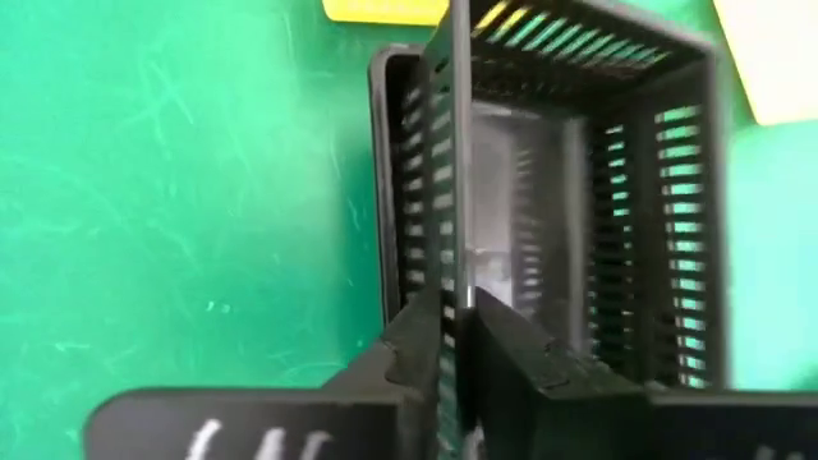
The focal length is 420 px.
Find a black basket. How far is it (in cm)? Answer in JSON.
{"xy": [546, 123], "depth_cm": 17.5}
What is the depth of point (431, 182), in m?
0.111
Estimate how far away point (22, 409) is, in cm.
14.5
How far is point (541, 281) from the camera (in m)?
0.178
